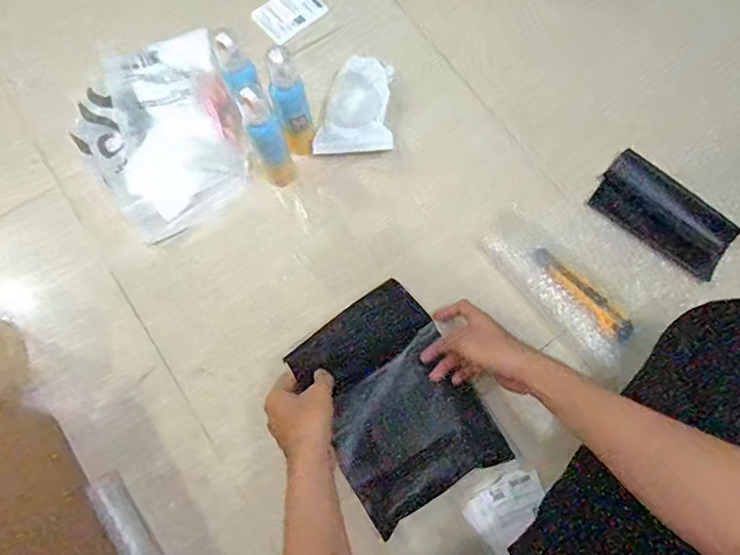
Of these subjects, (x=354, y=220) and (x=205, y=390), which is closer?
(x=205, y=390)

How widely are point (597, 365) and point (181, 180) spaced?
61.9cm

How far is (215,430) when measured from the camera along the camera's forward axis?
704 millimetres

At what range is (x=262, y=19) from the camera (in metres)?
0.892

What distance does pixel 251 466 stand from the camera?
2.280 ft

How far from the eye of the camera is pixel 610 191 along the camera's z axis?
29.99 inches

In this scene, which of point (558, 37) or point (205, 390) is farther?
point (558, 37)

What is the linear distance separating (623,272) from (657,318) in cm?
7.9

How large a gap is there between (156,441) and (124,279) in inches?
8.99

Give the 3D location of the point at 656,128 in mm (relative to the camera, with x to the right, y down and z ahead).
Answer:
(473, -246, 864)

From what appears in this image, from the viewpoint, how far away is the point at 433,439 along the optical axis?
681 millimetres

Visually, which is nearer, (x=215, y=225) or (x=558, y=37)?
(x=215, y=225)

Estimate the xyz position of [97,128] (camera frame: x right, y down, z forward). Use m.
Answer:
(-0.386, -0.213, 0.807)

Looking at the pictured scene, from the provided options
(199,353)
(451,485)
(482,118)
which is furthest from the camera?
(482,118)

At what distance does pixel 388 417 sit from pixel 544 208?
0.371 meters

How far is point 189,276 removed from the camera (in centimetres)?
77.7

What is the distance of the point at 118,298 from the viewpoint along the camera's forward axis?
0.763 meters

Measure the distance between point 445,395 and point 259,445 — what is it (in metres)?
0.247

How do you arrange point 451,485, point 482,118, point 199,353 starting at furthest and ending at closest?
point 482,118, point 199,353, point 451,485

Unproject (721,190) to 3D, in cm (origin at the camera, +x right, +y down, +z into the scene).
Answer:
(54.9, -13.5, 80.8)

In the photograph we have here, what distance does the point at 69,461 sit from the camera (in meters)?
0.680

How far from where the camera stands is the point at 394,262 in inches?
30.36

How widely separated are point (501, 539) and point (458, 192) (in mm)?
466
